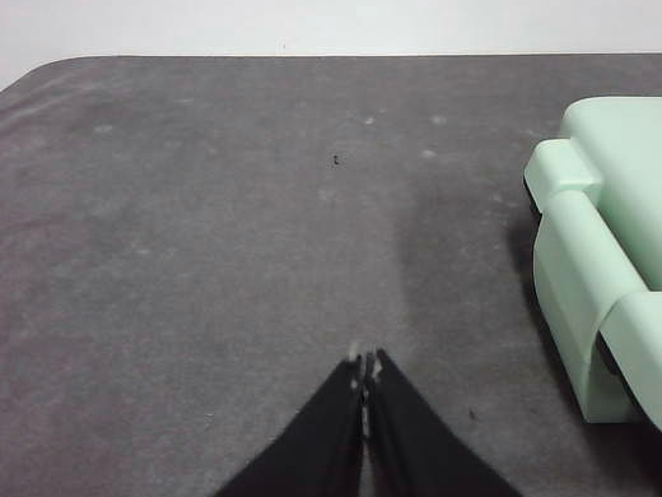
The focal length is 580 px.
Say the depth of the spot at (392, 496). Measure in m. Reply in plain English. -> The image puts the spot at (392, 496) at a depth of 0.096 m.
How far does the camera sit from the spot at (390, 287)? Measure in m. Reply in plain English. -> The distance from the camera to the spot at (390, 287) is 0.326 m.
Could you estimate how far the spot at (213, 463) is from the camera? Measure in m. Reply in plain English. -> The depth at the spot at (213, 463) is 0.242 m.
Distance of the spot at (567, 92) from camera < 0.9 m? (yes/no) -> Yes.
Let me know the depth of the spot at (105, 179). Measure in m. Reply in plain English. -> In camera coordinates, the spot at (105, 179) has a depth of 0.444 m.
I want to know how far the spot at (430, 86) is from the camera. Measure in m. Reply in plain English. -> The depth of the spot at (430, 86) is 0.585 m.
